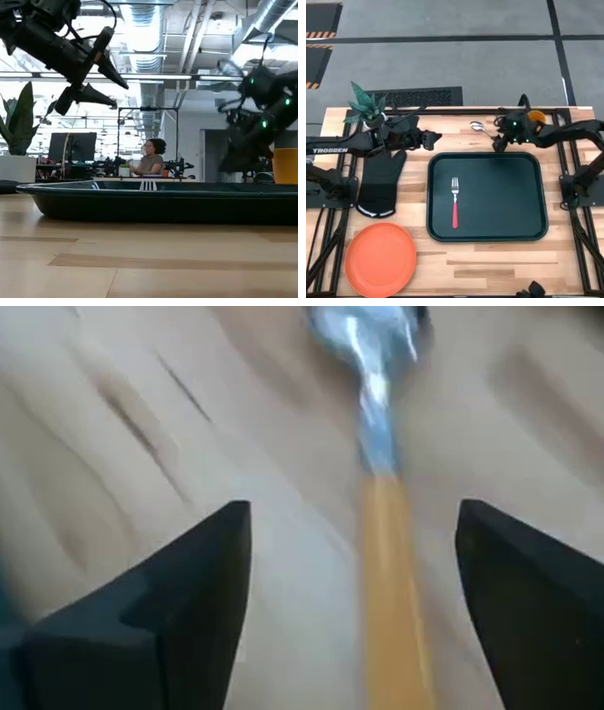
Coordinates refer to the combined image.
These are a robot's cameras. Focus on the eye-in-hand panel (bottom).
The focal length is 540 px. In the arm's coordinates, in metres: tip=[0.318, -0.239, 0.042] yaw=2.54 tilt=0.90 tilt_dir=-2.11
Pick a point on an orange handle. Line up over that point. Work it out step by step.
Orange handle: at (390, 579)
Going straight down, the gripper lands at: (355, 595)
Offset right in the image ≈ 0.010 m
Offset up in the image ≈ 0.003 m
Image right, in the arm's axes = (cos(yaw), sin(yaw)) = (cos(2.54), sin(2.54)) = (-0.824, 0.566)
Image up, in the arm's axes = (-sin(yaw), cos(yaw)) = (-0.566, -0.824)
Move = offset right × image right + offset up × image up = 0.010 × (-0.824, 0.566) + 0.003 × (-0.566, -0.824) = (-0.010, 0.003) m
Goal = tip + move = (0.318, -0.239) + (-0.010, 0.003) = (0.308, -0.236) m
Length of the move = √((-0.010)² + 0.003²) = 0.010 m
Lined up before moving (within 0.02 m)? 0.010 < 0.02, so yes
